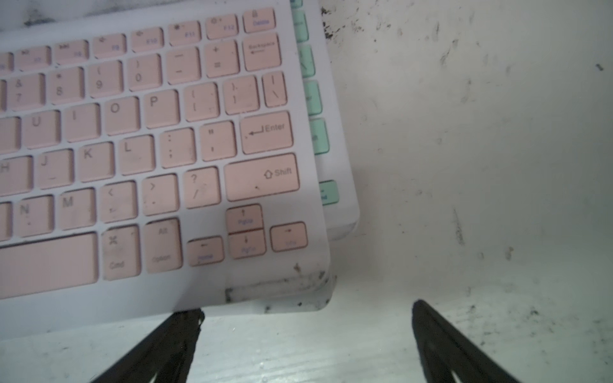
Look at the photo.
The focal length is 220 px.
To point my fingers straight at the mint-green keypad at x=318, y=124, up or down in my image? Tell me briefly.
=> Up in the wrist-cam view.
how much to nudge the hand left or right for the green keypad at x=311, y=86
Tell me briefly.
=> Around 0.2 cm to the right.
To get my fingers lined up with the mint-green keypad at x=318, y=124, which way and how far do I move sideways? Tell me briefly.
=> 0.5 cm to the right or so.
